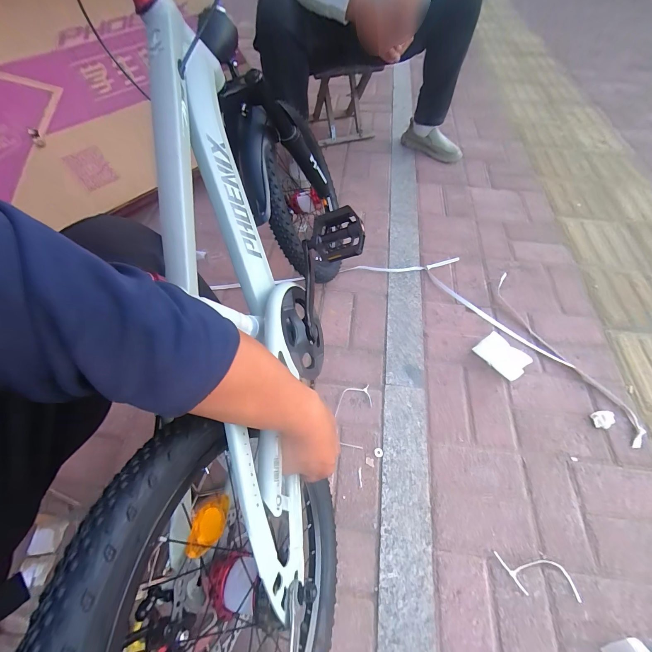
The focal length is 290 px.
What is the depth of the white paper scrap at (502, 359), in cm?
76.0
